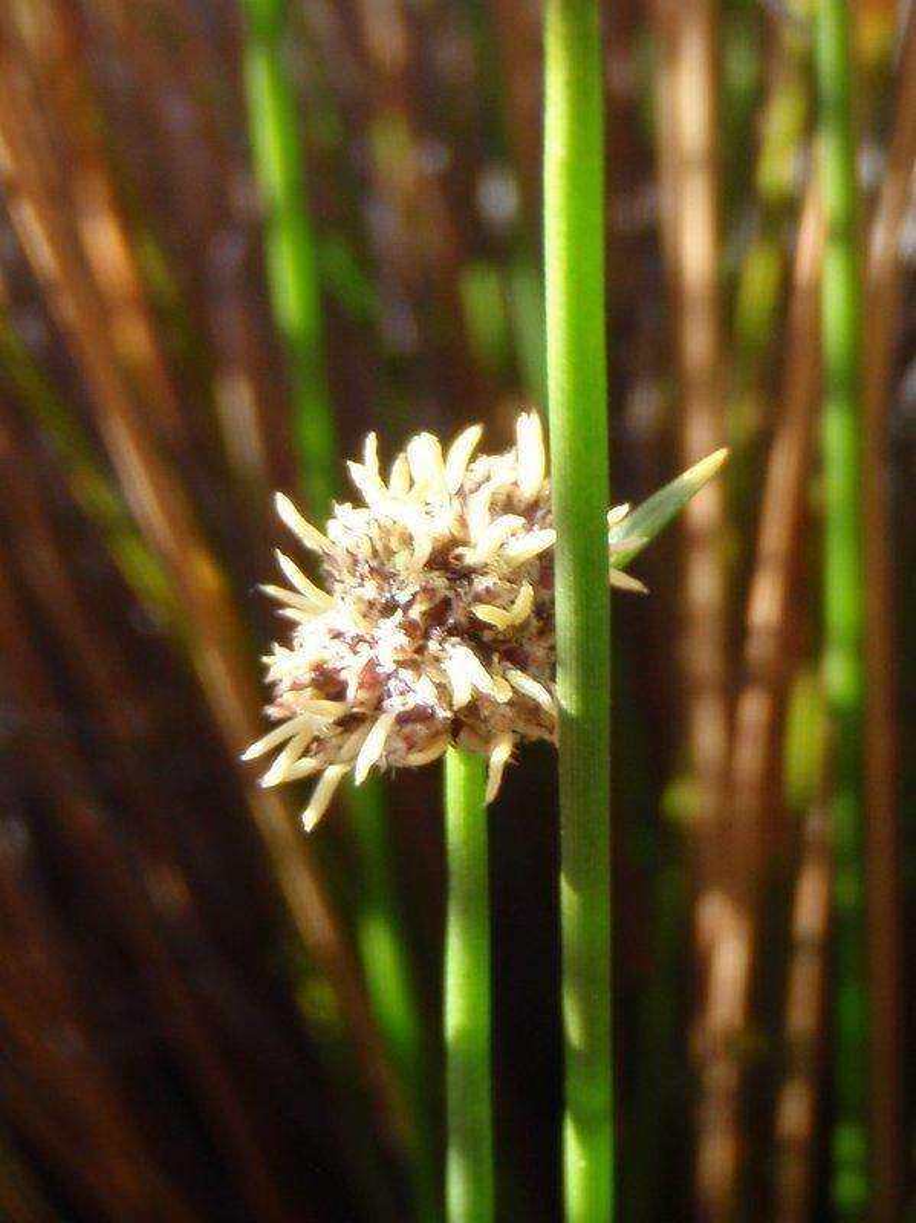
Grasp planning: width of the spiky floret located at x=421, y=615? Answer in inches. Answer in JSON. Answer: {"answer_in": 0.5}
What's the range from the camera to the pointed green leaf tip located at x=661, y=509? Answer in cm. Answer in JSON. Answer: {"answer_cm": 8.8}
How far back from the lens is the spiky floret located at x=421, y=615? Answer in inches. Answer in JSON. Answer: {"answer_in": 3.5}
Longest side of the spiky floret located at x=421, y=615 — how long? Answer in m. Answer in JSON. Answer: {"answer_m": 0.019}
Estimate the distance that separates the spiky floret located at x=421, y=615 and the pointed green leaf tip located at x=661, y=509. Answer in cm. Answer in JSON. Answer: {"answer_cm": 1.1}
